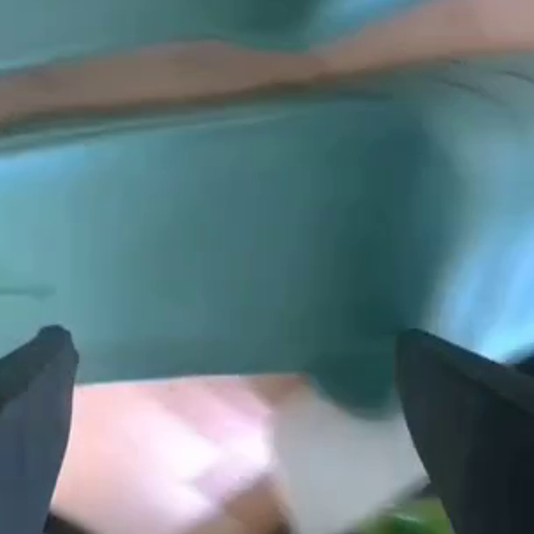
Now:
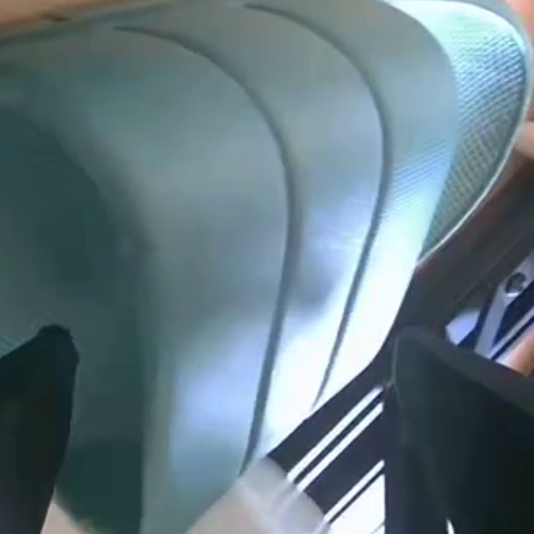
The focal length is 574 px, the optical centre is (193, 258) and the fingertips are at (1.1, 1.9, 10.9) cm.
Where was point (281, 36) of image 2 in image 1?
[527, 91]
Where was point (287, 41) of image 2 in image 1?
[528, 91]
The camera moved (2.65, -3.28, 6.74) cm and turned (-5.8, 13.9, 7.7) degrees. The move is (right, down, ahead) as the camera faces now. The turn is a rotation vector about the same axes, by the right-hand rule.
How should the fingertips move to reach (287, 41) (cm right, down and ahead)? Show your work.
Match in image 1: (528, 91)
Lens distortion: too large to triangulate
Depth by eye ≈ 9.8 cm
Right of the camera = (x - centre x) · depth / focal length = (287 - 193) · 9.8 / 574 = 1.6 cm
Down from the camera = (y - centre y) · depth / focal length = (41 - 258) · 9.8 / 574 = -3.7 cm
Offset = (right, down, depth) - fingertips = (1.6, -3.7, 9.8) - (1.1, 1.9, 10.9) = (0.5, -5.6, -1.1) cm
Between the fingers? no
